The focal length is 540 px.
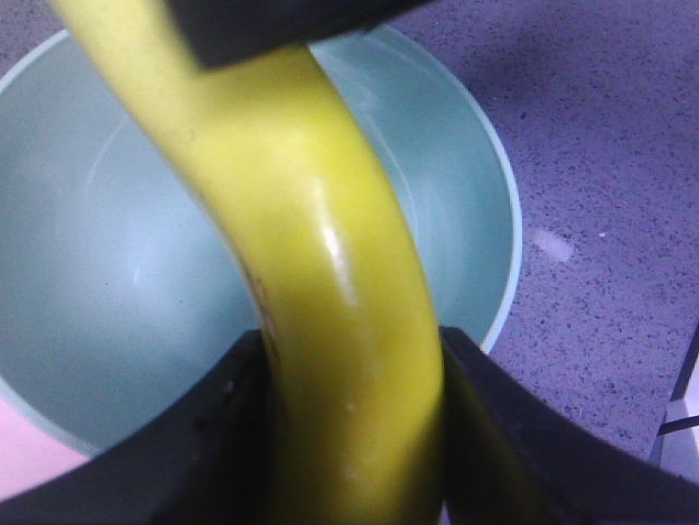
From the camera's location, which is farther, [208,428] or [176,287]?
[176,287]

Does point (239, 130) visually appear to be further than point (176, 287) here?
No

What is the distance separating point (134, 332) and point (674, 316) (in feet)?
0.943

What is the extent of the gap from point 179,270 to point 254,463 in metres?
0.173

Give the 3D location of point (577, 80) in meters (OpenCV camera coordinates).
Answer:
(0.159, -0.127, 0.377)

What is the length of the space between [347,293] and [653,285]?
291 mm

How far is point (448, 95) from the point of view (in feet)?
0.749

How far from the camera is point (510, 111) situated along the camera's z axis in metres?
0.355

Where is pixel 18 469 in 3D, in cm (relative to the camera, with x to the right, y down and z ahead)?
(-13.3, 8.3, 22.3)

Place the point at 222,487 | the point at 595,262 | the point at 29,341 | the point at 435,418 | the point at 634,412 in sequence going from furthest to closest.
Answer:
the point at 595,262 → the point at 634,412 → the point at 29,341 → the point at 435,418 → the point at 222,487

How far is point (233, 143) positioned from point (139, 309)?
0.171 m

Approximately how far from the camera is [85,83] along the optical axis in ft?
0.712

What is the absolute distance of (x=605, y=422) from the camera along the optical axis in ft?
0.923

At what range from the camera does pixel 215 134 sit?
0.085m

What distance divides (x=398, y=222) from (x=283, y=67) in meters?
0.033

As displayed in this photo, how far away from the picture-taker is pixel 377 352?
0.296ft

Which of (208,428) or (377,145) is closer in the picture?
(208,428)

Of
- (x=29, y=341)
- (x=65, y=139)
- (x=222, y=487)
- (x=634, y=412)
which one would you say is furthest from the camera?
(x=634, y=412)

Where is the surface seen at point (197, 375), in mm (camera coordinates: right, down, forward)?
(-63, 47, 227)

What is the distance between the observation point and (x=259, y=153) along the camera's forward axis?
8.5cm

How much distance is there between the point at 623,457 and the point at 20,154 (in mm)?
212

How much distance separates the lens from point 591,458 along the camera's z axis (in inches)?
2.65

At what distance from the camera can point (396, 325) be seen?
9.2 centimetres
